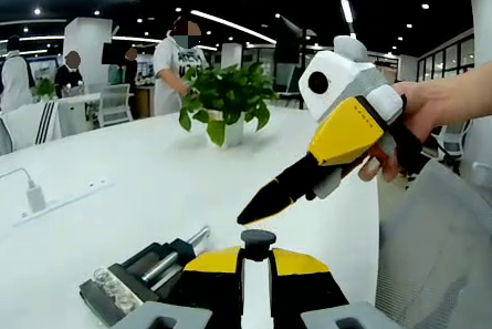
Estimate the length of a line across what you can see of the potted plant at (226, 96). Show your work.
True size ≈ 25.7 cm
Opposite edges: (224, 69), (230, 146)
Size in the image = √((230 − 224)² + (146 − 69)²) = 77 px
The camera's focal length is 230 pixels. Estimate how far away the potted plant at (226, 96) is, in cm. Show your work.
Distance = focal length × true size / size in the image = 230 × 25.7 / 77 = 76.8 cm
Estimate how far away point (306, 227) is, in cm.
39.1
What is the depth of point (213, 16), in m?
4.72
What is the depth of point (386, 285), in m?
0.25
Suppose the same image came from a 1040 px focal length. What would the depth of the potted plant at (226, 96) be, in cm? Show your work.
Distance = focal length × true size / size in the image = 1040 × 25.7 / 77 = 347.1 cm
